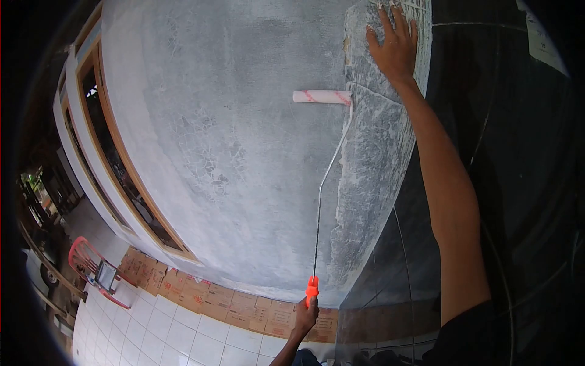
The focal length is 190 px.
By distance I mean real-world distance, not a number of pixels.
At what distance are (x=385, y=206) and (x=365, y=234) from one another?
0.155 meters

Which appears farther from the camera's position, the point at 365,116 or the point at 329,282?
the point at 329,282

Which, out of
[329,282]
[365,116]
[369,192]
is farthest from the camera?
[329,282]

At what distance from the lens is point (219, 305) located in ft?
4.404

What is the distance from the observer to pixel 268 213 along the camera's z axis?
2.051 feet

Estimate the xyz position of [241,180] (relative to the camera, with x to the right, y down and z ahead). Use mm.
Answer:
(-182, -21, 540)

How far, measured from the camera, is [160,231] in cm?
227.7

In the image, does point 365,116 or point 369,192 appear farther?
point 369,192

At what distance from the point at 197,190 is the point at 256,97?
1.366ft

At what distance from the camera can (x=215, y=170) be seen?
20.90 inches

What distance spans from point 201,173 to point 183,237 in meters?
0.642

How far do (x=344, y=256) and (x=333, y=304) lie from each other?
87.7cm

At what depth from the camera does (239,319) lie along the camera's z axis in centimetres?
124.9

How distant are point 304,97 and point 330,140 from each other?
0.123 meters

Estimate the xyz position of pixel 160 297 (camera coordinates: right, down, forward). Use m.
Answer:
(-1.508, 1.164, 1.288)

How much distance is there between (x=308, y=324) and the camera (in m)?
0.405

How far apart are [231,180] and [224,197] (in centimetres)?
9.3

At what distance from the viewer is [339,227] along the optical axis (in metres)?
0.627

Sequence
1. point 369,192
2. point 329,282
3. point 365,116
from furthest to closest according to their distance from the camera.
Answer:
1. point 329,282
2. point 369,192
3. point 365,116

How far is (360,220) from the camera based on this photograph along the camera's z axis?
0.590 metres

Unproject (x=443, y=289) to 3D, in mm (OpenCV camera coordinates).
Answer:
(161, 117, 144)

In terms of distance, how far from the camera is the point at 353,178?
1.590 ft
